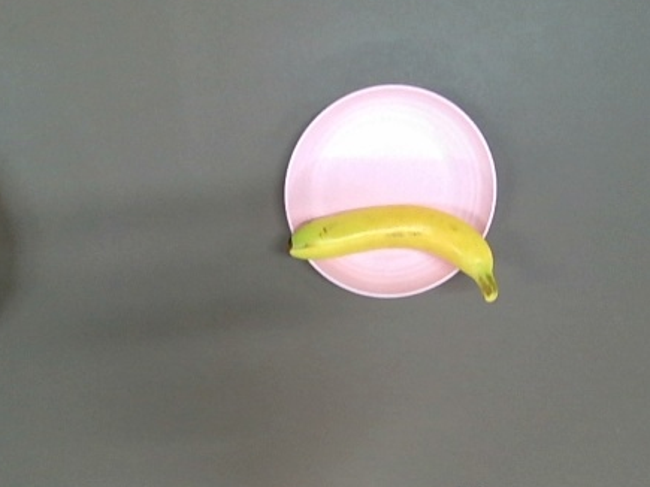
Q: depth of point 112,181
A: 56.9 centimeters.
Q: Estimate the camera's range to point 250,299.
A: 59.3 centimeters.
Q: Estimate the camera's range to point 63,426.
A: 62.5 centimeters.
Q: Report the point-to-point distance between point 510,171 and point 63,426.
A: 54.6 centimeters.
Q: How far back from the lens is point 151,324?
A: 59.9 centimeters.
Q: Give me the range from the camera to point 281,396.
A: 61.5 centimeters.
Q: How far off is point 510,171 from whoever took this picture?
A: 56.5 centimeters.
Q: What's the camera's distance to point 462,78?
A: 54.8 centimeters.
